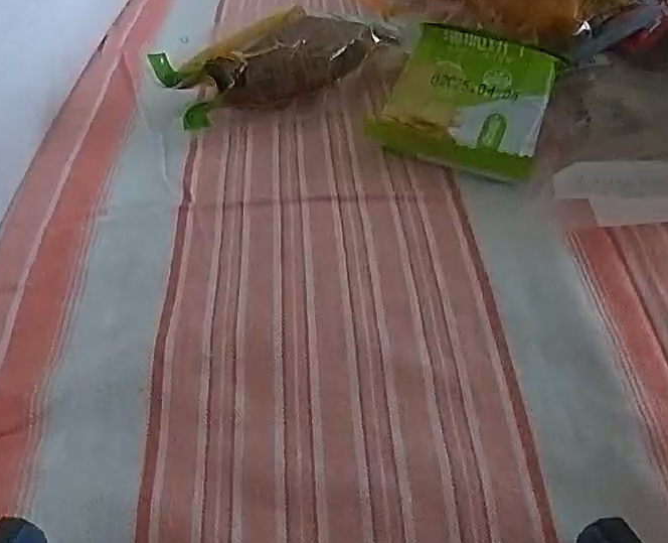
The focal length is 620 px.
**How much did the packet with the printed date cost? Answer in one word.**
Unknown

**Q: distance between the spot at [548, 341] and the green packet at pixel [465, 100], in meters?**
0.09 metres

**How distant is the spot at pixel [299, 58] from the spot at [16, 310], in meters?**
0.12 metres

**Please tell me the depth of the green packet at pixel [465, 100] as seen from the camera. I need it in meters.**
0.19 metres

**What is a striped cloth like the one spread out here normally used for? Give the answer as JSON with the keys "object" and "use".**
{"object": "striped cloth", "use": "covering a surface such as a bed or table"}

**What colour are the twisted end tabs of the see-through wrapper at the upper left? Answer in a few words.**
Bright green

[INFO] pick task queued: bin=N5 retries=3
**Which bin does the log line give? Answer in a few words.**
Bin N5

